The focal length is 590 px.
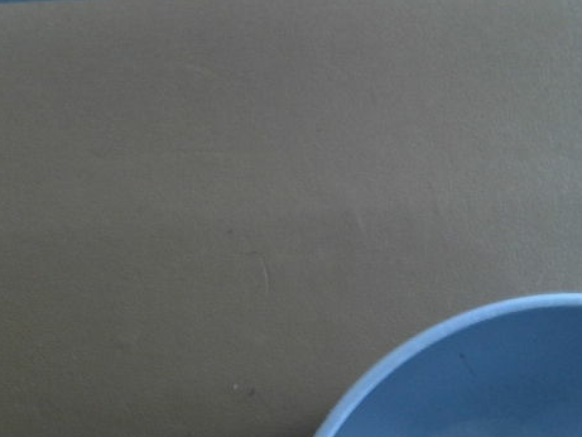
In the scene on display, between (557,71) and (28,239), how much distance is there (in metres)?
0.182

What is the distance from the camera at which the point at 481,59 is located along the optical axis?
0.199 m

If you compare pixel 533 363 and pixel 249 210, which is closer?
pixel 533 363

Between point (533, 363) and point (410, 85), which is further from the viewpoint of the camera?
point (410, 85)

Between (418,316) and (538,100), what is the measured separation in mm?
81

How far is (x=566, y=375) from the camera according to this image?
0.166 m

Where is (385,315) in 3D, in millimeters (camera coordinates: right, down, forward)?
(30, 31, 188)

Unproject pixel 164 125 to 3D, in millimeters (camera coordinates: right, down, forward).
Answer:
(-41, -30, 194)

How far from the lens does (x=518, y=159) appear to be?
0.640ft

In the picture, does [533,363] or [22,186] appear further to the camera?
[22,186]

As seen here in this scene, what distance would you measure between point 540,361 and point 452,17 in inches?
4.49

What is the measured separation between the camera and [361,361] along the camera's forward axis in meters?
0.186

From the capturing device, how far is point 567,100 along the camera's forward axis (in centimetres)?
19.8

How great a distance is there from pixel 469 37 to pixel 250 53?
0.072 m

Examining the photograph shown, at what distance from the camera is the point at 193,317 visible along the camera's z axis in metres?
0.186

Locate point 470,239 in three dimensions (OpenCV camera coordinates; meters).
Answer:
(0.058, 0.007, 0.192)

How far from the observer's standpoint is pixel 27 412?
181 mm

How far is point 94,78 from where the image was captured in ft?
0.640

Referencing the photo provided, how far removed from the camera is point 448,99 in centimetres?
19.7

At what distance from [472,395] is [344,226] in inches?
2.53

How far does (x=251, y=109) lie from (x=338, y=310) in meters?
0.071
